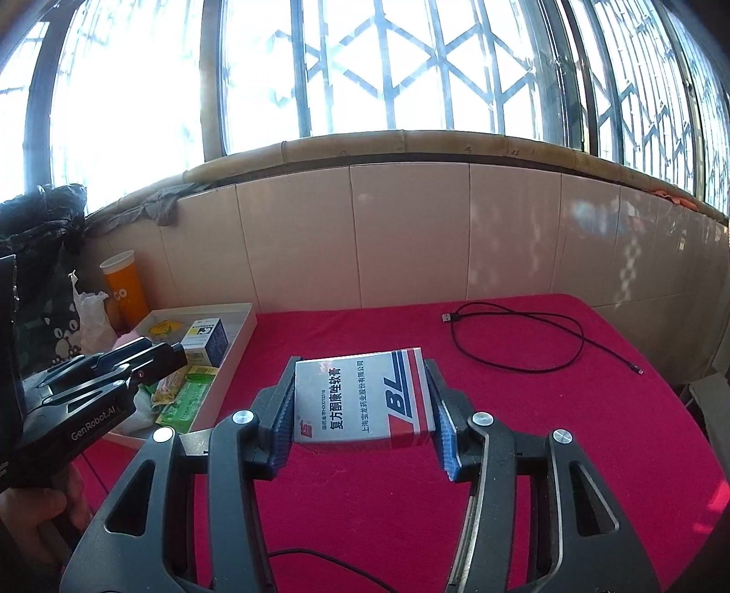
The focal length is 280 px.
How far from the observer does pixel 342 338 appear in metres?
0.434

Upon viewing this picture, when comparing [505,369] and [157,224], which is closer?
[505,369]

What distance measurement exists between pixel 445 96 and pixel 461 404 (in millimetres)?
702

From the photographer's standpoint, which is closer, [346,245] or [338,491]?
[338,491]

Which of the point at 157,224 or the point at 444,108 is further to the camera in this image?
the point at 444,108

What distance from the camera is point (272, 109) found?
527 mm

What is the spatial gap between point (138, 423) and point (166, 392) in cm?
5.6

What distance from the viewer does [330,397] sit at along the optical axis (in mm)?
93

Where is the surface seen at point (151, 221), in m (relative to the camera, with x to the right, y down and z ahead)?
(-0.432, -0.158, 0.445)

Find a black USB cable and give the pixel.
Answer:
(520, 337)

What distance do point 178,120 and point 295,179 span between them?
471 millimetres

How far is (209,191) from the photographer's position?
1.399 ft

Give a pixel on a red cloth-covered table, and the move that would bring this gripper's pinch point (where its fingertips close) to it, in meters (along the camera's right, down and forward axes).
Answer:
(524, 410), offset (0.183, 0.090, 0.132)

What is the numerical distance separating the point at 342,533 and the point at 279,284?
1.372 ft

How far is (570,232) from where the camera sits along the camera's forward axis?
438mm

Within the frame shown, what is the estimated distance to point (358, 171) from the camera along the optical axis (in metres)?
0.416

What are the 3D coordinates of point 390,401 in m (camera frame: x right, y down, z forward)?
(0.010, 0.034, 0.089)

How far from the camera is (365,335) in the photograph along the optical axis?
17.10 inches

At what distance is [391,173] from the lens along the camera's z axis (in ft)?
1.364
